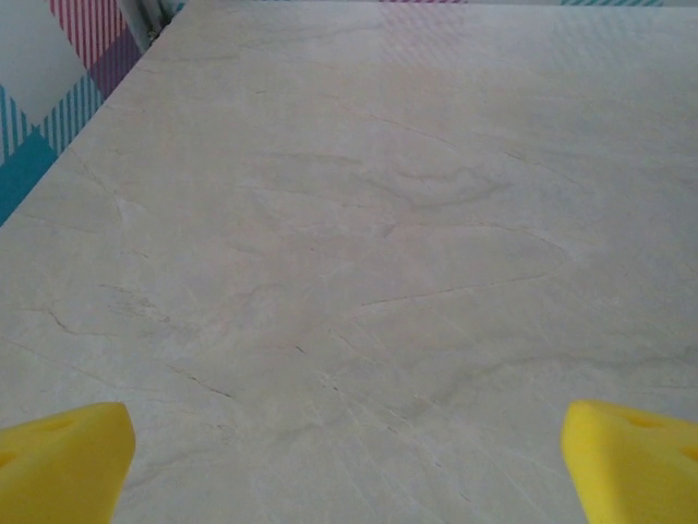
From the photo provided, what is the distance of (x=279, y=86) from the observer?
1.144 ft

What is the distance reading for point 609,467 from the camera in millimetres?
78

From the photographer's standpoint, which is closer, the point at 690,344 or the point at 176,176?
the point at 690,344

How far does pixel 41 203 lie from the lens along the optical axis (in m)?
0.292

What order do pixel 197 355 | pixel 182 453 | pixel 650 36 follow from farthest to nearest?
1. pixel 650 36
2. pixel 197 355
3. pixel 182 453

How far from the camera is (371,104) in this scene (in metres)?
0.326

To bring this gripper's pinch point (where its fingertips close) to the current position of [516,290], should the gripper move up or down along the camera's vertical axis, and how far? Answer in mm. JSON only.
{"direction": "up", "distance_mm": 21}

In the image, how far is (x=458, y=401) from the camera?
19.4cm

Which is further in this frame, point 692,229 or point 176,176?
point 176,176

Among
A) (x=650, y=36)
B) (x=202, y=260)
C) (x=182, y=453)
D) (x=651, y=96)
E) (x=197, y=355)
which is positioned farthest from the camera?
(x=650, y=36)

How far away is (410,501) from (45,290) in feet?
0.755

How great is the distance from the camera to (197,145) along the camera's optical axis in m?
0.314

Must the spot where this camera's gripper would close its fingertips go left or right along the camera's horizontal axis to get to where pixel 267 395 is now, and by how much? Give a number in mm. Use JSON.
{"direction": "left", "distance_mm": 36}

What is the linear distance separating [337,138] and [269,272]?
119 millimetres

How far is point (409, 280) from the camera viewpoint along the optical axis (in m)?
0.233

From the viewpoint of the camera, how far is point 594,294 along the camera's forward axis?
219 millimetres

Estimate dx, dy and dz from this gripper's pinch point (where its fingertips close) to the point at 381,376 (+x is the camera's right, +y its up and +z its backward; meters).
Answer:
(0.017, -0.018, -0.111)

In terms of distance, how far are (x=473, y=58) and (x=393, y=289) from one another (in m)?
0.233

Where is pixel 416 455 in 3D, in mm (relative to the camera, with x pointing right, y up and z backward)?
(31, -82, -182)

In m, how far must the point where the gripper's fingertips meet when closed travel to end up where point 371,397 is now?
0.110

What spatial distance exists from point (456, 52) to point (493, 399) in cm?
29.1

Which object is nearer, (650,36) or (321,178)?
(321,178)

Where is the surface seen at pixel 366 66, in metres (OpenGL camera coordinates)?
(0.020, 0.165, -0.356)

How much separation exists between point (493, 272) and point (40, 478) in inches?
8.31

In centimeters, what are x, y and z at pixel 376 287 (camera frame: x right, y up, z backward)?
(1.8, -1.3, -23.2)

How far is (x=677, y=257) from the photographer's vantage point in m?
0.228

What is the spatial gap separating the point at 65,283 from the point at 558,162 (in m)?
0.314
